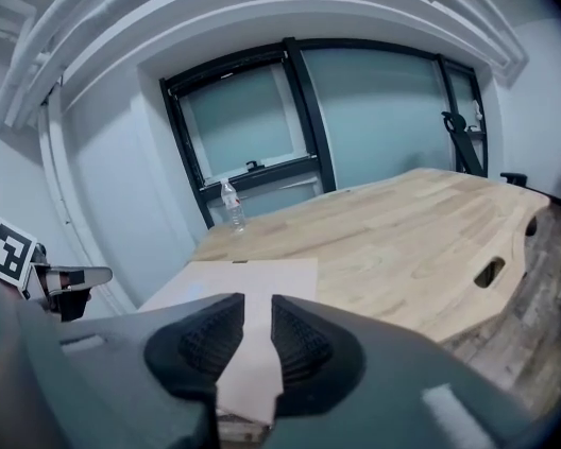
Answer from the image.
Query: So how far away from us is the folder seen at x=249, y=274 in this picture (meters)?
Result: 0.302
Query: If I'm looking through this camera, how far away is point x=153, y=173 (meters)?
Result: 0.688
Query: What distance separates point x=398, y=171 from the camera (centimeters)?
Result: 122.5
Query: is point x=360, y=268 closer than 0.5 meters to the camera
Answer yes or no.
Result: yes
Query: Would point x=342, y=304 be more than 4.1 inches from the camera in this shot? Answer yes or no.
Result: yes
